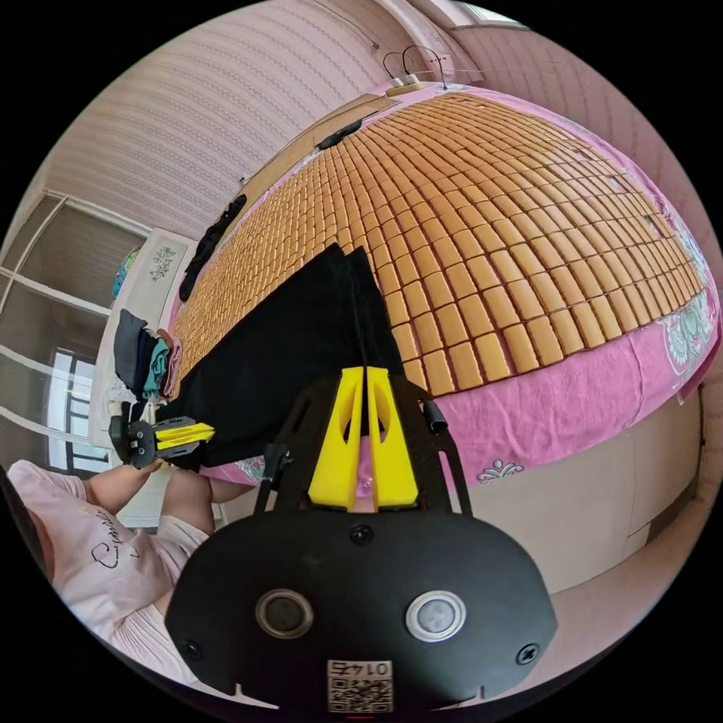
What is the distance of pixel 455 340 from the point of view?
6.76 inches

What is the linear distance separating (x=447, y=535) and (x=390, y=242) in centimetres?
27.4

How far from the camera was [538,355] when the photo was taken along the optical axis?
130 millimetres

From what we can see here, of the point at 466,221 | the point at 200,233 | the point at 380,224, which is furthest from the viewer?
the point at 200,233

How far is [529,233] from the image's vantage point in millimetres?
143

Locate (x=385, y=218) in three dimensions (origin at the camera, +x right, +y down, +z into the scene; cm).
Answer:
(3.4, -20.6, 24.5)

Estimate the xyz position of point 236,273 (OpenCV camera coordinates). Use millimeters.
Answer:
(-368, -285, 527)

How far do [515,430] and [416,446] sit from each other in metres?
0.12

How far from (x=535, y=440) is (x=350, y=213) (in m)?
0.38

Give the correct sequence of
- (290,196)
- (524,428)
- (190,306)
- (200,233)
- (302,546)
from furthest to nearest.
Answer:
(200,233) → (190,306) → (290,196) → (524,428) → (302,546)

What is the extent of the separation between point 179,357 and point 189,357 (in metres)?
0.16

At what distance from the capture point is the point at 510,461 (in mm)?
144

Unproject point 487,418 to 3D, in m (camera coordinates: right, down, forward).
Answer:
(0.102, 0.039, 0.148)

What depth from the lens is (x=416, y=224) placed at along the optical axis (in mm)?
216

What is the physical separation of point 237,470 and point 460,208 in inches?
21.82

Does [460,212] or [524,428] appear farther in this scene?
[460,212]

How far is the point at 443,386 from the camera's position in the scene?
171mm

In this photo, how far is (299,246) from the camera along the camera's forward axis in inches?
13.72

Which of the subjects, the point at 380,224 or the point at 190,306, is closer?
the point at 380,224

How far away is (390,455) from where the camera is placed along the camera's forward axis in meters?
0.07

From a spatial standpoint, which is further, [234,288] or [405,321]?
[234,288]

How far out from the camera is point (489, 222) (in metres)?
0.17

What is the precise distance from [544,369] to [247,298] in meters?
0.52
